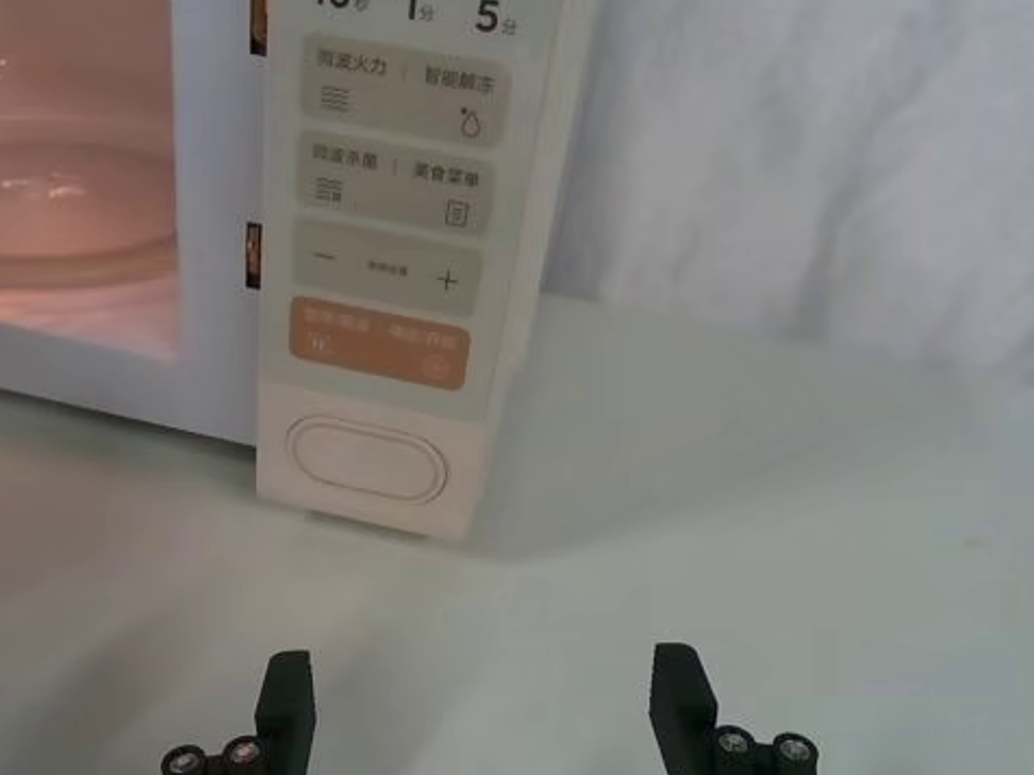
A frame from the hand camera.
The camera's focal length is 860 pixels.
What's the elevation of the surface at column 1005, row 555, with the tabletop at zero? ~0 millimetres.
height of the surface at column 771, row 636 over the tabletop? ~0 millimetres.
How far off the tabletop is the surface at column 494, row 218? ~136 millimetres.
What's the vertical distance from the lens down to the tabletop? ~223 millimetres.
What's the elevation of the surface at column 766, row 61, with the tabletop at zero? ~144 millimetres.
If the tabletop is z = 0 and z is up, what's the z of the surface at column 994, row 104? ~143 millimetres.
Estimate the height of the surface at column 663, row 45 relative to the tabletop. ~142 millimetres.
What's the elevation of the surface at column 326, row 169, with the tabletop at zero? ~140 millimetres.
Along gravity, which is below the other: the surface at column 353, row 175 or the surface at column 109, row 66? The surface at column 109, row 66.
